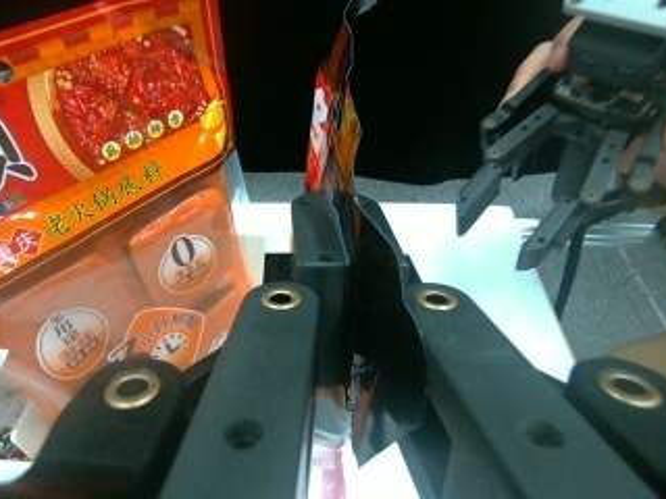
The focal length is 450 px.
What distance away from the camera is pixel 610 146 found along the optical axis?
0.25m

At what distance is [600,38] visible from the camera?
237 mm

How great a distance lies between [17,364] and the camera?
0.19 metres

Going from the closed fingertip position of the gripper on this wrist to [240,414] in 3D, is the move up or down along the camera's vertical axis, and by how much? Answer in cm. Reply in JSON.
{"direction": "down", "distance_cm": 2.5}

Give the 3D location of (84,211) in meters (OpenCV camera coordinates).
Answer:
(-0.112, -0.017, 0.196)

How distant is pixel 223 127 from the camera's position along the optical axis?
23.4cm

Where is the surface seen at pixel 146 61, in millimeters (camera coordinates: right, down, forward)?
(-83, -84, 194)

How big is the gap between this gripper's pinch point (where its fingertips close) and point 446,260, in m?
0.32

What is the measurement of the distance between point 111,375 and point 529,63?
0.30m

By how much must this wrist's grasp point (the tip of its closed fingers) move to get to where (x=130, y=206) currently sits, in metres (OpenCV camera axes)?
(-0.094, -0.016, 0.102)

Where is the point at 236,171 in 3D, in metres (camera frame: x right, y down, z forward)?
(-0.055, -0.045, 0.255)

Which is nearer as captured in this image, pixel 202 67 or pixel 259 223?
pixel 202 67

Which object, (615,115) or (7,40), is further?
(615,115)

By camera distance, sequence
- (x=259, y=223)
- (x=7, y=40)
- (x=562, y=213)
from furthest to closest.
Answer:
(x=259, y=223)
(x=562, y=213)
(x=7, y=40)

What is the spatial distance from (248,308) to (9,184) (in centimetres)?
15.4

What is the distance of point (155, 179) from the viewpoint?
0.706ft

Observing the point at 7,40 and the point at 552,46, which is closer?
the point at 7,40

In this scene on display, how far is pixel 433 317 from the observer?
75mm

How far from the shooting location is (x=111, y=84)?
0.19 metres

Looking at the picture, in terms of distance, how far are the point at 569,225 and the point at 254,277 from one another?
190 mm

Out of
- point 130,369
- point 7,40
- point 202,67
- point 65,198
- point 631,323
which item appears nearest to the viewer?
point 130,369

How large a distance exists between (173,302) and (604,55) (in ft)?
0.85

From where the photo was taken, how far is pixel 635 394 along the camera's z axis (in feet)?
0.21

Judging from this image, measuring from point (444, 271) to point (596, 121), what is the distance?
0.17m

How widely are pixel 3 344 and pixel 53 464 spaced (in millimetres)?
176

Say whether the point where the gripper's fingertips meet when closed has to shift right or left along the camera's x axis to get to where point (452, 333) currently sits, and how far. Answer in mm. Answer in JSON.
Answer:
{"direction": "right", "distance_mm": 21}

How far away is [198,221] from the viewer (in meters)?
0.24
